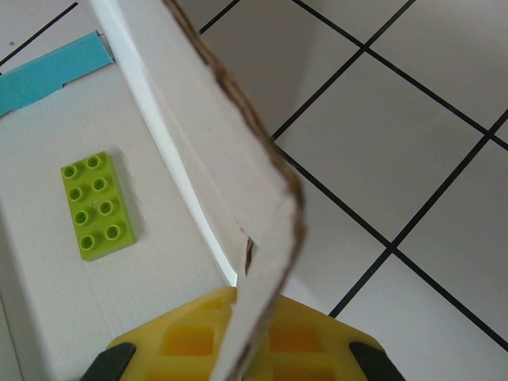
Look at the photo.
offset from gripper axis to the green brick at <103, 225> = Left: 0.08 m; down: 0.05 m.
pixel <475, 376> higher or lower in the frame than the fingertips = Lower.
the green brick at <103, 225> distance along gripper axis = 0.11 m.
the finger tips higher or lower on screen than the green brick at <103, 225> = Lower.
